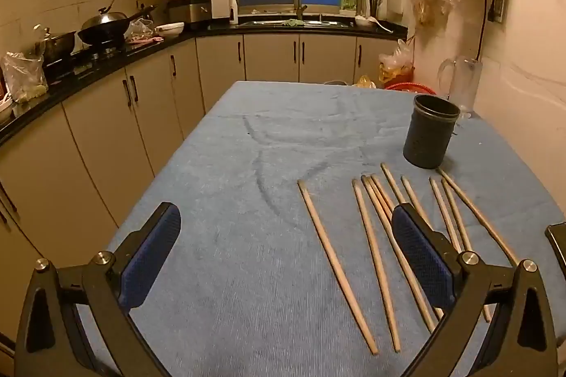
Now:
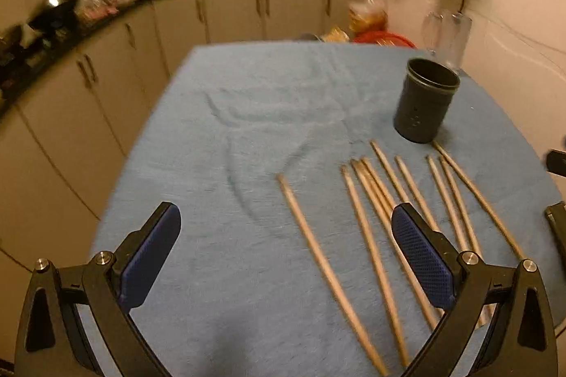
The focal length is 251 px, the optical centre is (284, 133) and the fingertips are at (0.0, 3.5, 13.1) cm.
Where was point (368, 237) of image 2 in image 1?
[370, 234]
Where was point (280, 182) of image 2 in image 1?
[300, 186]
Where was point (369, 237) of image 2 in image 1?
[371, 234]
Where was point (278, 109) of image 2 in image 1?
[304, 135]
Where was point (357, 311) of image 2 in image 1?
[355, 291]
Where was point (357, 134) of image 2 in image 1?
[371, 159]
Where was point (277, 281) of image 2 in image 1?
[287, 260]
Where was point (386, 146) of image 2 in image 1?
[395, 169]
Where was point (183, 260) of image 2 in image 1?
[208, 236]
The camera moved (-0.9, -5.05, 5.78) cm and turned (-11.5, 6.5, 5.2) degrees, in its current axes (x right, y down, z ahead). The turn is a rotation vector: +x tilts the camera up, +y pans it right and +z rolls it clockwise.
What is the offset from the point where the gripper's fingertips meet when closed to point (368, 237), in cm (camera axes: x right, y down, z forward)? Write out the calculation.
In image 1: (370, 234)
Lens distortion: large, but it has little effect on this depth
Without the rotation = (370, 234) rotated by (11.5, -6.5, -5.2) degrees = (341, 171)
Parallax in y = 171 - 237 = -66 px
Pixels from centre = 171 - 133 = 38 px
Depth = (focal length * move down - pixels from centre * move ahead) / parallax = (251 * (-5.05) - 38 * 5.78) / (-66) = (-1267.55 - 219.64) / (-66) = -1487.19 / (-66) = 22.5 cm
Right of the camera ~ 8.4 cm
Down from the camera ~ 10.4 cm
Offset = (right, down, depth) - fingertips = (8.4, 10.4, 22.5) - (0.0, 3.5, 13.1) = (8.4, 6.9, 9.4) cm
Between the fingers? no
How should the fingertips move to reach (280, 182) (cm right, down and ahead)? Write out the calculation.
In image 1: (300, 186)
Lens distortion: small
Without the rotation = (300, 186) rotated by (11.5, -6.5, -5.2) degrees = (274, 134)
Parallax in y = 134 - 182 = -48 px
Pixels from centre = 134 - 133 = 1 px
Depth = (focal length * move down - pixels from centre * move ahead) / parallax = (251 * (-5.05) - 1 * 5.78) / (-48) = (-1267.55 - 5.78) / (-48) = -1273.33 / (-48) = 26.5 cm
Right of the camera ~ -0.4 cm
Down from the camera ~ 5.4 cm
Offset = (right, down, depth) - fingertips = (-0.4, 5.4, 26.5) - (0.0, 3.5, 13.1) = (-0.4, 1.9, 13.4) cm
Between the fingers? no
